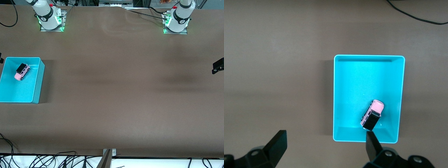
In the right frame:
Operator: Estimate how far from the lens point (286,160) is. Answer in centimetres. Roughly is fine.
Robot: about 64 cm
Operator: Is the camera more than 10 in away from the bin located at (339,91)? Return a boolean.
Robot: true
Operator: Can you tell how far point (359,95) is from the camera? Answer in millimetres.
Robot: about 581 mm
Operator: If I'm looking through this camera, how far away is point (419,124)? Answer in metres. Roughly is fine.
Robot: about 0.58 m
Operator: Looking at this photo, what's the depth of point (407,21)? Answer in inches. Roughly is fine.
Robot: about 21 in
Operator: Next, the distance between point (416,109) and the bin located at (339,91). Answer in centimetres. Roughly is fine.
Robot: about 34 cm
